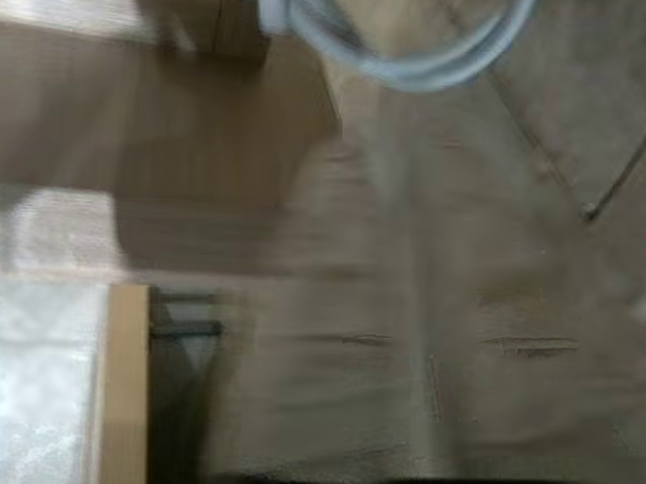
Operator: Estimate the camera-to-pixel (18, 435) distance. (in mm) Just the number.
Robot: 1015
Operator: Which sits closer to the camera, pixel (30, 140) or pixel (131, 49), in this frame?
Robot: pixel (30, 140)
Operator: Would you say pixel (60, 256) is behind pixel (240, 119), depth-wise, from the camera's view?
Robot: No
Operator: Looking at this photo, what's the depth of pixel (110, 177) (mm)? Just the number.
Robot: 186
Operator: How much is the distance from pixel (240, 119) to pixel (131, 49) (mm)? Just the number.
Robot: 47
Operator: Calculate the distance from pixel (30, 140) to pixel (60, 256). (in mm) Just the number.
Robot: 34
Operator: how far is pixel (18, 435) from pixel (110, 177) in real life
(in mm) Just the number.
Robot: 959
